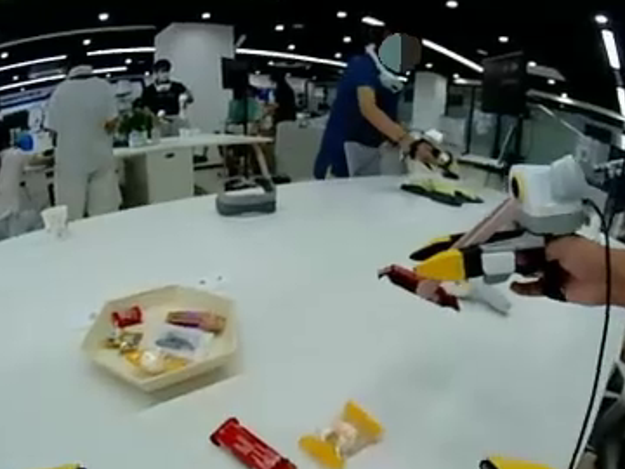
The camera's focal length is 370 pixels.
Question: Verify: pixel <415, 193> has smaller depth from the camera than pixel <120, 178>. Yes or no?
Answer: Yes.

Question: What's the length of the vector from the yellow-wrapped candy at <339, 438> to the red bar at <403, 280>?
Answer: About 0.165 m.

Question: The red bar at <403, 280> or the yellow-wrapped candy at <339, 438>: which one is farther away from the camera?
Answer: The red bar.

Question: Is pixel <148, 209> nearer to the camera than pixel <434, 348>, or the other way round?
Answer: Pixel <434, 348>.

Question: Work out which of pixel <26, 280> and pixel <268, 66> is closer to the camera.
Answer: Pixel <26, 280>.

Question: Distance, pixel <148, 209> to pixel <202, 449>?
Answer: About 0.883 m.

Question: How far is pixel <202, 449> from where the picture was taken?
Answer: About 0.290 m.

